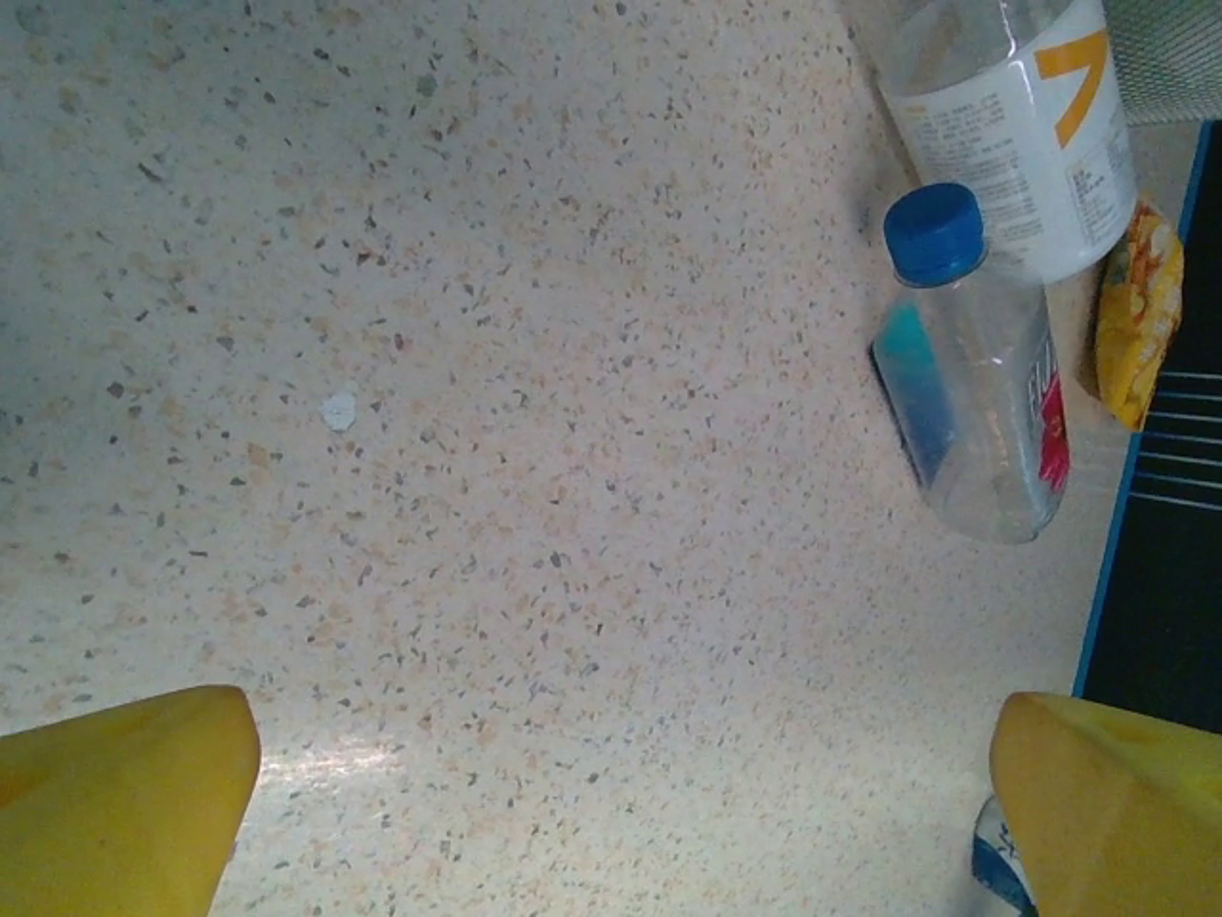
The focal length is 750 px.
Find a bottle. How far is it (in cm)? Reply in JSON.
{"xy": [965, 358], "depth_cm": 26.6}
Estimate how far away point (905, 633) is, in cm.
36.1
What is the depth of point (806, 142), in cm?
24.8
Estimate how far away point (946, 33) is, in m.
0.23
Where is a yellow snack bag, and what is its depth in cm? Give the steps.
Position in the image: (1142, 277)
Edges: (1121, 420), (1156, 209)
Span in pixels = sqrt((1156 - 1121)^2 + (420 - 209)^2) = 214 px
Physical span: about 14.3 cm
Distance = focal length * physical span / span in pixels = 750 * 14.3 / 214 = 50.1 cm
